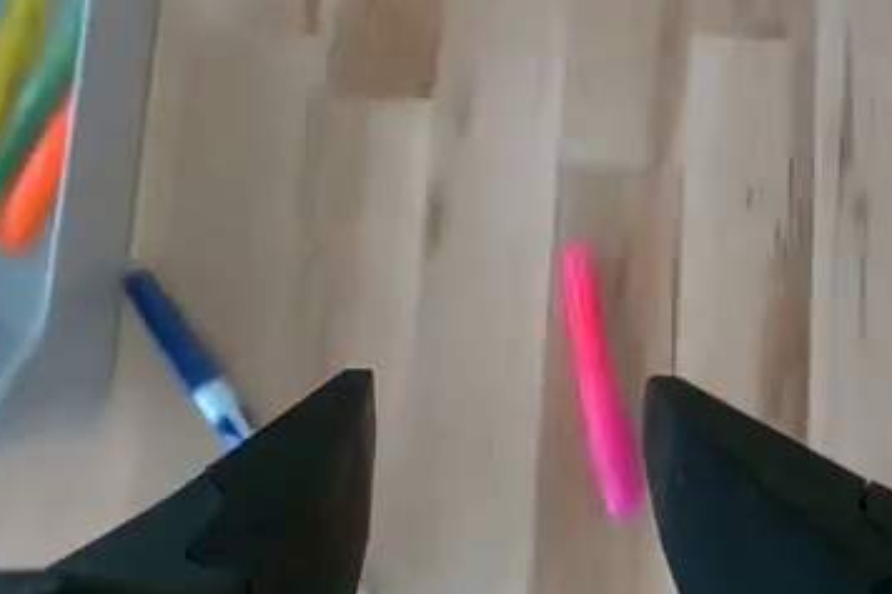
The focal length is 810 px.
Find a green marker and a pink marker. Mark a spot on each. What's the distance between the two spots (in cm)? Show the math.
Green marker: at (48, 88), depth ≈ 28.2 cm
Pink marker: at (615, 457), depth ≈ 25.8 cm
Difference in the image plane ≈ 22.8 cm
Depth difference = 28.2 − 25.8 = 2.4 cm
Total distance = √(difference in the image plane² + depth difference²) = √(22.8² + 2.4²) = 22.9 cm
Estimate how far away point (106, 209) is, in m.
0.257
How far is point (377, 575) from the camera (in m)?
0.262
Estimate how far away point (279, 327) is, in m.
0.275
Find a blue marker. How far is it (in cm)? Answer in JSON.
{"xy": [214, 397], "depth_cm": 26.3}
